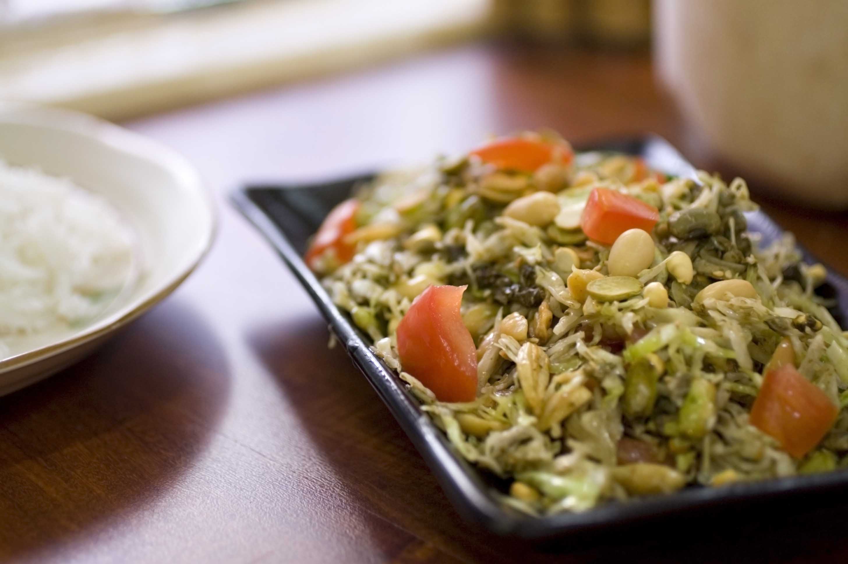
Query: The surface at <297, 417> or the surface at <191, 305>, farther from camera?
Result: My answer is the surface at <191, 305>.
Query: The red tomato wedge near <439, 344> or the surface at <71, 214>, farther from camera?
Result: My answer is the surface at <71, 214>.
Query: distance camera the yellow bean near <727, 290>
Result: Roughly 30.6 cm.
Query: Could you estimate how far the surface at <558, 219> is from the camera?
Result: About 34.1 cm from the camera.
